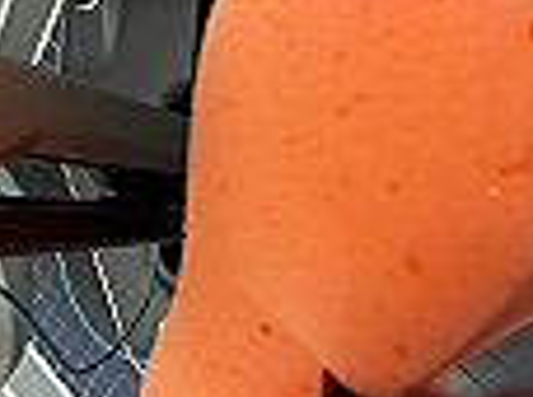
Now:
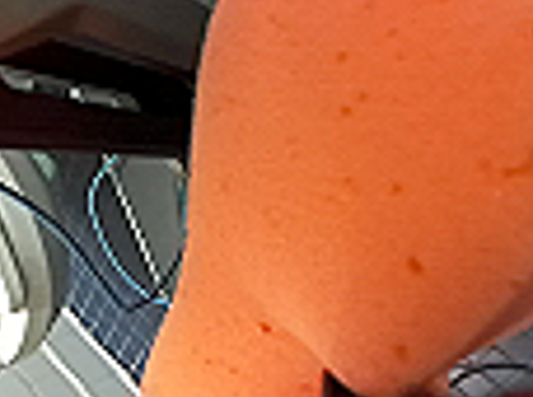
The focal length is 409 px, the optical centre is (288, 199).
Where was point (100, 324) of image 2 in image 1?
[66, 363]
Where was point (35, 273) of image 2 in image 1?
out of view
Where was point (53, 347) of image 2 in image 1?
[15, 386]
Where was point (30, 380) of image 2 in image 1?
out of view
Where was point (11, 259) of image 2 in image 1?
out of view
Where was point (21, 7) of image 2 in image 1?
out of view
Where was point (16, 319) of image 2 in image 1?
out of view
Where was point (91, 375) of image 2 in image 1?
out of view
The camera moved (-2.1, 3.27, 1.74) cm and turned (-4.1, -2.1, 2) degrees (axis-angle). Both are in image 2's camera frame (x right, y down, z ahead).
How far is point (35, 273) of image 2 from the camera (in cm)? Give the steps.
Same point in image 1: out of view, so can't triangulate
Estimated depth ≈ 50.9 cm
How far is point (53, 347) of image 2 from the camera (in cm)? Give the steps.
Same point in image 1: (15, 386)
Lens distortion: small
Without the rotation = (15, 386) rotated by (4.1, 2.1, -2) degrees = (50, 357)
Shift in y = 357 − 347 = 10 px
Pixels from centre = 357 − 199 = 158 px
Depth = (focal length × move down − pixels from centre × move ahead) ÷ shift = (409 × 3.27 − 158 × 1.74) ÷ 10 = (1337.43 − 274.92) ÷ 10 = 1062.51 ÷ 10 = 106.3 cm
